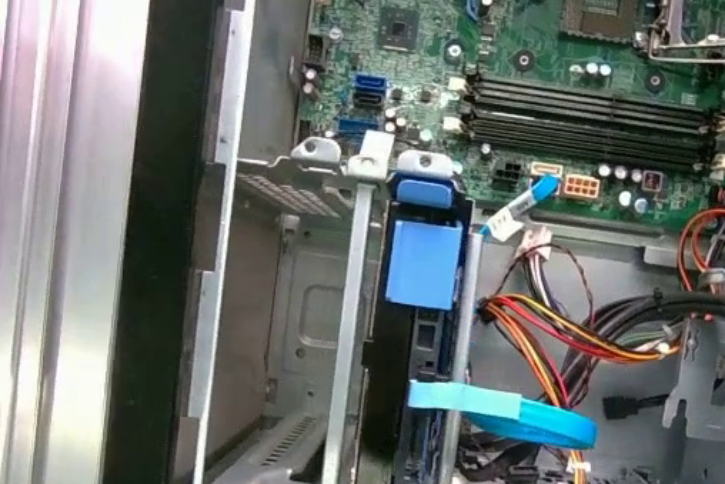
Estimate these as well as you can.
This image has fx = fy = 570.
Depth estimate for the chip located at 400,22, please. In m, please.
Approximately 0.317 m.

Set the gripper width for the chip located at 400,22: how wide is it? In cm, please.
I'd estimate 2.1 cm.

